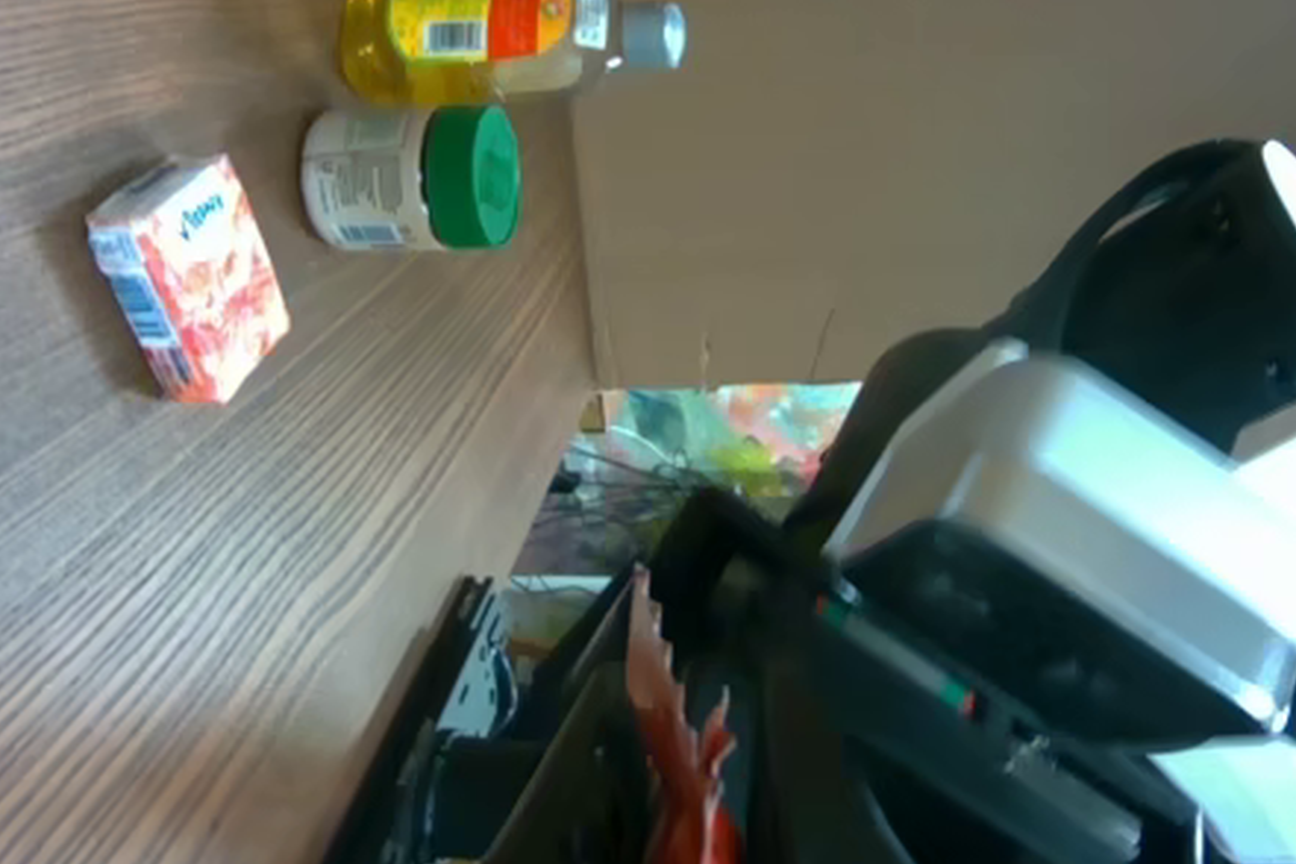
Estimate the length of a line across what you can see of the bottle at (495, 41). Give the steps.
Real span ≈ 16.6 cm
Edges: (339, 44), (683, 38)
Apparent span = sqrt((683 - 339)^2 + (44 - 38)^2) = 344 px
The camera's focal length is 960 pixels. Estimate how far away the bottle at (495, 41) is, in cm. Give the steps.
Distance from the camera = focal length * real span / apparent span = 960 * 16.6 / 344 = 46.3 cm
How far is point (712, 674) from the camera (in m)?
0.134
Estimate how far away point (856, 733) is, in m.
0.133
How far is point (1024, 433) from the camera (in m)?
0.102
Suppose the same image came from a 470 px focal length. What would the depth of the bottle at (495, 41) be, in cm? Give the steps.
Distance from the camera = focal length * real span / apparent span = 470 * 16.6 / 344 = 22.7 cm
